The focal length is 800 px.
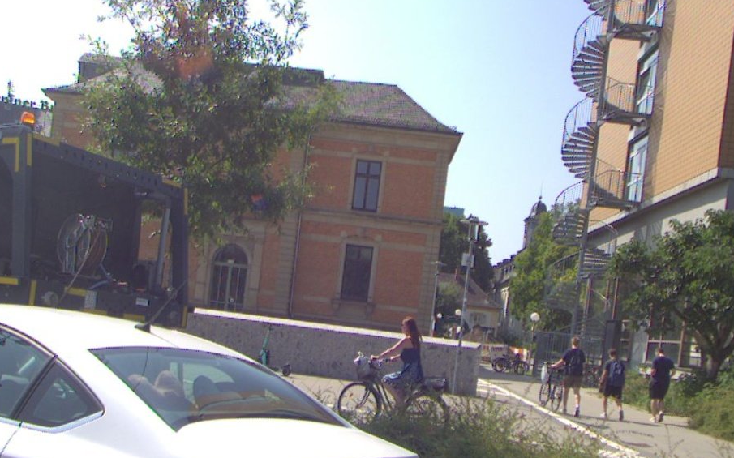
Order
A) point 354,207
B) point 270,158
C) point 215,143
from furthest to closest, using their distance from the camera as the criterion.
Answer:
point 354,207, point 270,158, point 215,143

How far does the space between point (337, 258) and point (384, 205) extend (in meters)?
3.36

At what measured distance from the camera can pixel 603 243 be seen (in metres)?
41.5

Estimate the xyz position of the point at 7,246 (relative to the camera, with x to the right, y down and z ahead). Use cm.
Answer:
(-373, 16, 814)

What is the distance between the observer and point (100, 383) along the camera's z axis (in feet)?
9.56

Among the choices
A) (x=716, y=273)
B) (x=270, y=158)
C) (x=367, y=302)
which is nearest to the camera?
(x=270, y=158)

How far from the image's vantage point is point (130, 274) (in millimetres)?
9413

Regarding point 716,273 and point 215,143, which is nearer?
point 215,143

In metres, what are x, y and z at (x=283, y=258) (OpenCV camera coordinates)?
(-4.08, 1.39, 38.63)

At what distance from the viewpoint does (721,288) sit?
23396 millimetres

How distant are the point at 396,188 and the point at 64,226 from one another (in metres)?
32.2

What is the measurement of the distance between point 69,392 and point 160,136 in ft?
25.2

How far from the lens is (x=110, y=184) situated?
9159 millimetres

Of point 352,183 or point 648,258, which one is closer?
point 648,258

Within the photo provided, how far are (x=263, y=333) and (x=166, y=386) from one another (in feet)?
59.4

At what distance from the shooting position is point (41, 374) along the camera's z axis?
9.78ft

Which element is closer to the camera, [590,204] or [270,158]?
[270,158]

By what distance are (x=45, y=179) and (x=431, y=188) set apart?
32.0 m

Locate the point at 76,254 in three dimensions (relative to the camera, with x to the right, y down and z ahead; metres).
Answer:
(-2.88, 0.24, 7.80)

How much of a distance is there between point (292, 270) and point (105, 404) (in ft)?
118

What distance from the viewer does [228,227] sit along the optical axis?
37.6 feet

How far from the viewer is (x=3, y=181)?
7.93 m

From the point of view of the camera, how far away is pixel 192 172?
1092 centimetres
